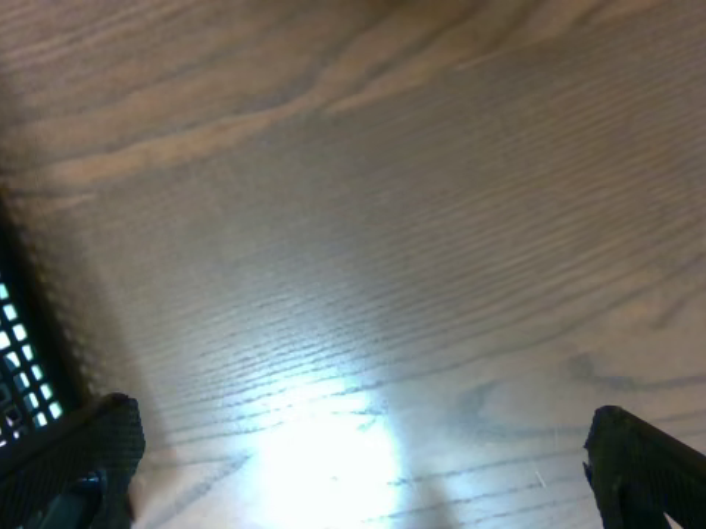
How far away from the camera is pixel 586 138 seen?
0.862 ft

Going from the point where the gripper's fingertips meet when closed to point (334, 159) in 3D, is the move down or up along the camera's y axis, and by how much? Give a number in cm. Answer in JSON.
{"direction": "up", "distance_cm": 9.4}

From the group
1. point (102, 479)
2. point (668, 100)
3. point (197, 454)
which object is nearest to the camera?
point (102, 479)

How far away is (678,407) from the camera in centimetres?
28.7

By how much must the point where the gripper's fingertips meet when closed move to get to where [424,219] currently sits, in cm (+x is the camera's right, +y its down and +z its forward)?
(4.0, -6.0, 17.9)

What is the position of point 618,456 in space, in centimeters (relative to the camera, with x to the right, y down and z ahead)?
(4.7, 3.4, 8.3)

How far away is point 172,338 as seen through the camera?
0.290 m

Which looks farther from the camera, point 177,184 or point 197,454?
point 197,454

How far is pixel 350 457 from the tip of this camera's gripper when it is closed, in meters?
0.223

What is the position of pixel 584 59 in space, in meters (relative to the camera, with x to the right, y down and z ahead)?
(0.126, -0.112, 0.256)

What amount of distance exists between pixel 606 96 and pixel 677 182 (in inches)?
2.53

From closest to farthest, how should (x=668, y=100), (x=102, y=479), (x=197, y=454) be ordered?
(x=102, y=479) → (x=668, y=100) → (x=197, y=454)

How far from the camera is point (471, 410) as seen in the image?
11.49 inches

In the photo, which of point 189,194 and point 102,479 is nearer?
point 102,479

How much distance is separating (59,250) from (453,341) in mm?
240

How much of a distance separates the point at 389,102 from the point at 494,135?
62 mm

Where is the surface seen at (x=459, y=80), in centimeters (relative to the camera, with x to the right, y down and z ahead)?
(5.9, -10.1, 26.0)

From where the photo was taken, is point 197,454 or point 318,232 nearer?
point 318,232

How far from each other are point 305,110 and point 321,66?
0.083 ft

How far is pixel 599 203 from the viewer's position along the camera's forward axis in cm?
26.8

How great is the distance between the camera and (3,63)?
266 millimetres

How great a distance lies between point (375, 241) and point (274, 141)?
8.0 centimetres

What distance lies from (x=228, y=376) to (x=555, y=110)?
24.5 cm

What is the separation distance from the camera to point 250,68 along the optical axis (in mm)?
262

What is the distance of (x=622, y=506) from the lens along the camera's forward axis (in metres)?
0.083

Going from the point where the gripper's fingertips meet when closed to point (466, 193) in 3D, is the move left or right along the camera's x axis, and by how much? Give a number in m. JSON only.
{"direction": "right", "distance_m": 0.063}

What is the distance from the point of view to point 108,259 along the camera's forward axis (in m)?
0.283
